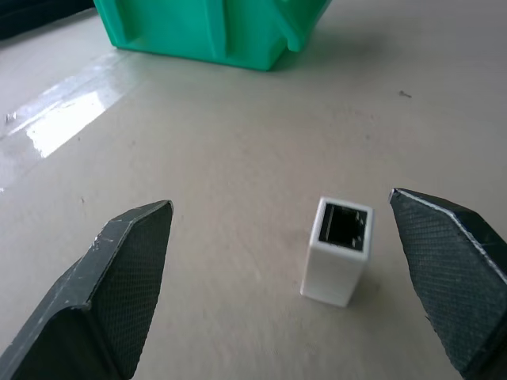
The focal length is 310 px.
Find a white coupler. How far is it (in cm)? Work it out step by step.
Location: (339, 249)
Opposite edges: (308, 246), (369, 259)
Size in the image = √((369 − 308)² + (259 − 246)²) = 62 px
True size ≈ 1.7 cm
Distance = focal length × true size / size in the image = 310 × 1.7 / 62 = 8.5 cm
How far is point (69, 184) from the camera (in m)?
0.161
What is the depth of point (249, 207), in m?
0.145
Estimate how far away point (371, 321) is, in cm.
10.6
